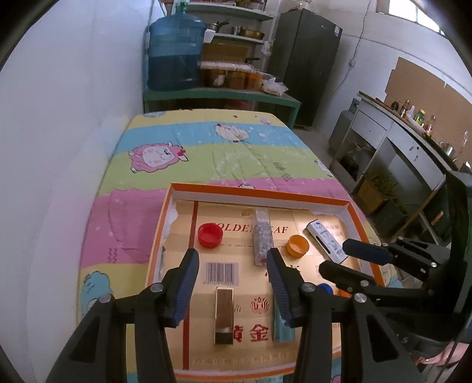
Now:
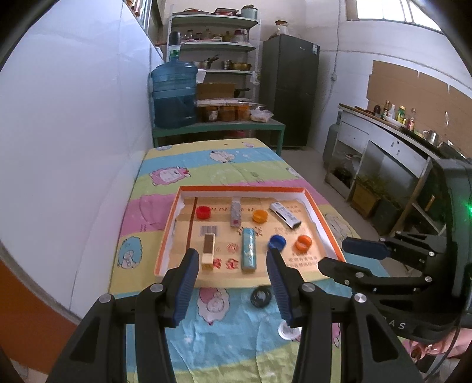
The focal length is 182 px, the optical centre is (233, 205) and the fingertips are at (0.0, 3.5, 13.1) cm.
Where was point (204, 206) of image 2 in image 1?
[210, 222]
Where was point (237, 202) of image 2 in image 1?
[264, 221]
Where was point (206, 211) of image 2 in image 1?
[213, 233]
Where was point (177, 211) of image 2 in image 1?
[165, 228]
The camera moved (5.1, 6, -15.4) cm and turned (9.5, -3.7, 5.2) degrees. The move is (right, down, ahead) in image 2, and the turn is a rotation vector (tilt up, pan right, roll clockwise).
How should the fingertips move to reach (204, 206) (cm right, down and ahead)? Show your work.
Match in image 1: (210, 222)
Lens distortion: small
Without the rotation = (210, 222) rotated by (-9.5, 3.7, -5.2) degrees = (224, 255)
Shift in y = 255 - 206 = 49 px
Pixels from centre = 255 - 205 = 50 px
Depth = (focal length × move down - pixels from centre × move ahead) / shift = (182 × 6 - 50 × (-15.4)) / 49 = (1092 - (-770)) / 49 = 1862 / 49 = 38.0 cm
Right of the camera ≈ -6.1 cm
Down from the camera ≈ 0.0 cm
Offset = (right, down, depth) - fingertips = (-6.1, 0.0, 38.0) - (0.0, 3.5, 13.1) = (-6.1, -3.5, 24.9) cm
Between the fingers? no
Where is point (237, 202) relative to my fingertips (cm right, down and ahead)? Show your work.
Match in image 1: (264, 221)
Lens distortion: small
Without the rotation = (264, 221) rotated by (-9.5, 3.7, -5.2) degrees = (280, 249)
Shift in y = 249 - 202 = 47 px
Pixels from centre = 249 - 205 = 44 px
Depth = (focal length × move down - pixels from centre × move ahead) / shift = (182 × 6 - 44 × (-15.4)) / 47 = (1092 - (-677.6)) / 47 = 1769.6 / 47 = 37.7 cm
Right of the camera = (x - centre x) × depth / focal length = (237 - 233) × 37.7 / 182 = 0.8 cm
Down from the camera = (y - centre y) × depth / focal length = (202 - 205) × 37.7 / 182 = -0.6 cm
Offset = (right, down, depth) - fingertips = (0.8, -0.6, 37.7) - (0.0, 3.5, 13.1) = (0.8, -4.1, 24.6) cm
Between the fingers? no
